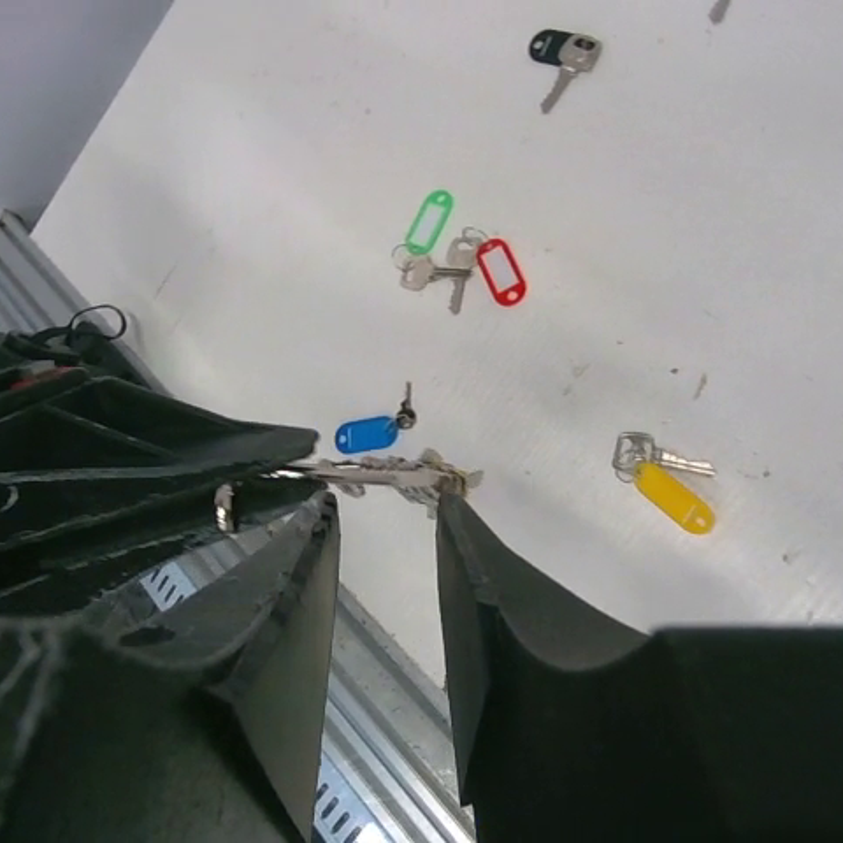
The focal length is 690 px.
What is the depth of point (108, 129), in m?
0.67
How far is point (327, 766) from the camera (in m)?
0.44
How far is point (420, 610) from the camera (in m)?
0.43
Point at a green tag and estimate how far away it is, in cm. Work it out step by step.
Position in the image: (431, 218)
Edge pixels: (415, 251), (445, 190)
Apparent size = √((445 − 415)² + (251 − 190)²) = 68 px
True size ≈ 4.7 cm
Distance from the camera = focal length × true size / apparent size = 690 × 4.7 / 68 = 47.7 cm
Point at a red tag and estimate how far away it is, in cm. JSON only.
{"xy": [501, 271], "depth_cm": 44.0}
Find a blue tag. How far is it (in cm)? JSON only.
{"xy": [366, 434], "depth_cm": 46.2}
